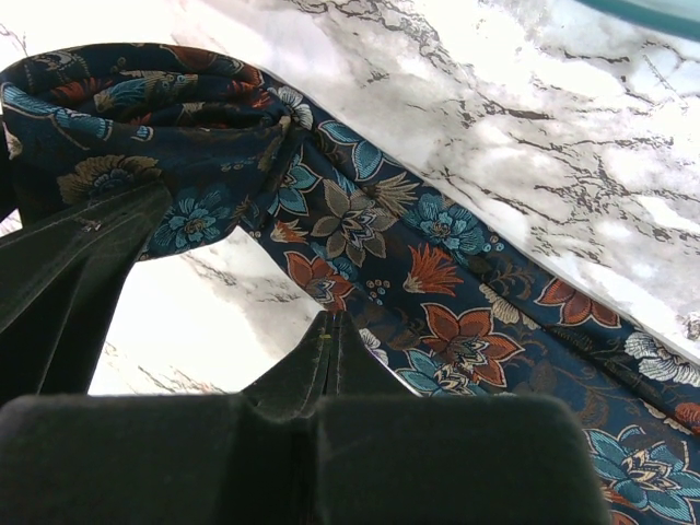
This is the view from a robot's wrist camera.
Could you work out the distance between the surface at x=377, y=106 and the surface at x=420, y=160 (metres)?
Close to 0.024 metres.
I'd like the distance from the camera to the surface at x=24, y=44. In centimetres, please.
It's about 21.7 centimetres away.
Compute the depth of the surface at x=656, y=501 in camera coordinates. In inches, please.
About 5.7 inches.
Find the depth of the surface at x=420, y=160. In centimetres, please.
The depth is 15.3 centimetres.
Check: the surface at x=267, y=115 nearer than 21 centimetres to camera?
Yep.
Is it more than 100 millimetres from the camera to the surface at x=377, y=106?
Yep.
